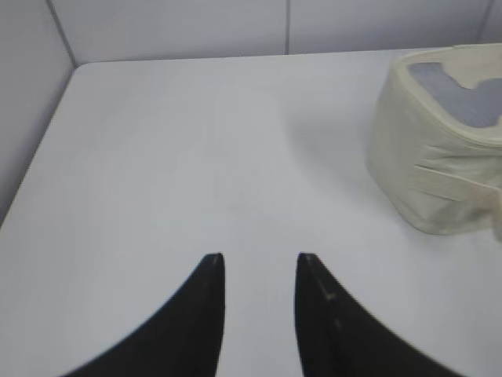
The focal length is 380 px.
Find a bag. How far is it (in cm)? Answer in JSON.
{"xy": [439, 141], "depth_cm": 34.4}
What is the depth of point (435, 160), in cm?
35.8
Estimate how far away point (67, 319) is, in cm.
36.3
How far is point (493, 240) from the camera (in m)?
0.419
